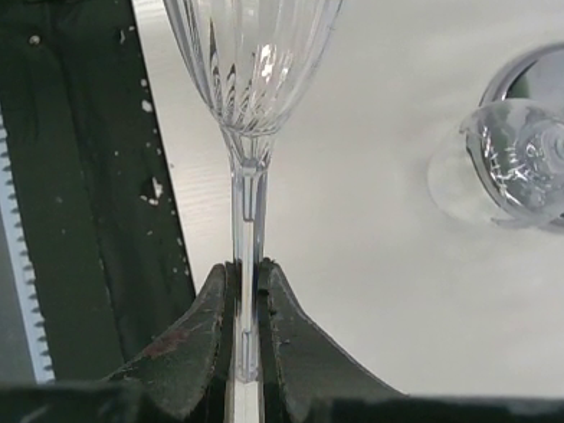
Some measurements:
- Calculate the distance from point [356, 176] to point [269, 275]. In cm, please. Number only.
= 31.4
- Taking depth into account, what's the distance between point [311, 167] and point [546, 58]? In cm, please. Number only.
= 19.8
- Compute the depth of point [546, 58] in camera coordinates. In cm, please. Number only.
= 43.3
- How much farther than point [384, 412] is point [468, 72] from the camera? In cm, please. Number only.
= 40.9
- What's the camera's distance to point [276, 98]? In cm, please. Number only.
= 10.7
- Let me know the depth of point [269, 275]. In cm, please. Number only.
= 13.0
